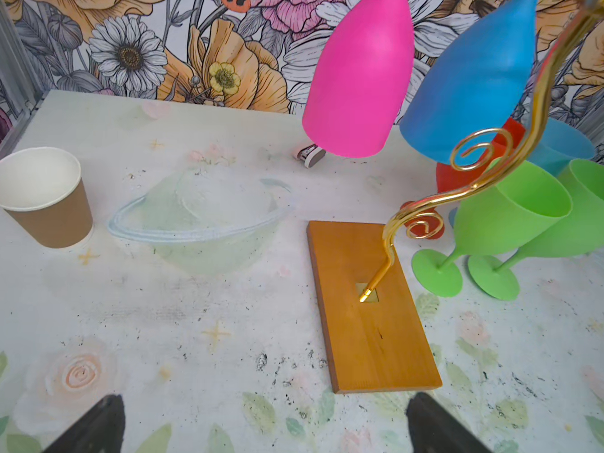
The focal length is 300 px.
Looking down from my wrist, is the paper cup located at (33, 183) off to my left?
yes

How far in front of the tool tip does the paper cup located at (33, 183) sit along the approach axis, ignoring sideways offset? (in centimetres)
28.7 cm

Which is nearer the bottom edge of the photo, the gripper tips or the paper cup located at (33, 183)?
the gripper tips

